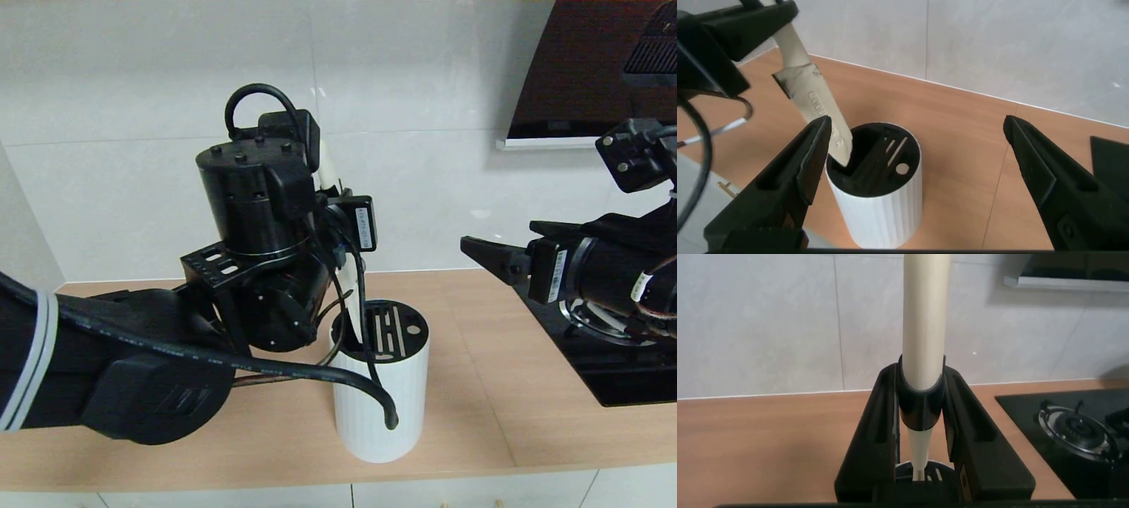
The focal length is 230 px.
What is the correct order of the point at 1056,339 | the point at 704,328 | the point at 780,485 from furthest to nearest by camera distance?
the point at 1056,339 → the point at 704,328 → the point at 780,485

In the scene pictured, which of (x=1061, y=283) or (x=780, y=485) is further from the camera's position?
(x=1061, y=283)

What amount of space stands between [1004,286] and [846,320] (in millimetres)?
476

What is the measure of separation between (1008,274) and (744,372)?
0.827 m

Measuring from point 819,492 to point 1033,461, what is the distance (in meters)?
0.540

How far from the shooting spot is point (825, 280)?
1.877ft

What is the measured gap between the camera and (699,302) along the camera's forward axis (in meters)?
0.543

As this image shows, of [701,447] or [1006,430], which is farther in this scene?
[1006,430]

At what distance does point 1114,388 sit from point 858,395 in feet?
3.394

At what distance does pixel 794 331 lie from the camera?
2.068 feet

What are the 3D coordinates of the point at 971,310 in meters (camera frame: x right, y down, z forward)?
(0.215, -0.223, 0.703)

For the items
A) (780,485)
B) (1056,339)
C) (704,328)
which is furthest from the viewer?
(1056,339)

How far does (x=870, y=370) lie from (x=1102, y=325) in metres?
0.871

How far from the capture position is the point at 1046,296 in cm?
72.8

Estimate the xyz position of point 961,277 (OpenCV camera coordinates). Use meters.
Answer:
(0.166, -0.295, 0.637)

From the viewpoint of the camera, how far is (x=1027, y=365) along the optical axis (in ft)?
2.935

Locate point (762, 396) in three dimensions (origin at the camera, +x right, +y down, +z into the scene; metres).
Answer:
(-0.417, 0.041, 0.678)

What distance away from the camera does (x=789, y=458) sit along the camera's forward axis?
52.0 centimetres

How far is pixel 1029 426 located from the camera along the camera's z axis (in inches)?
27.76

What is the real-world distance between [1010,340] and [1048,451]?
1.250 feet

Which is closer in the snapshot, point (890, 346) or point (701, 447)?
point (701, 447)

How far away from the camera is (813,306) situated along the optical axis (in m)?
0.604

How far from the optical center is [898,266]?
0.583m
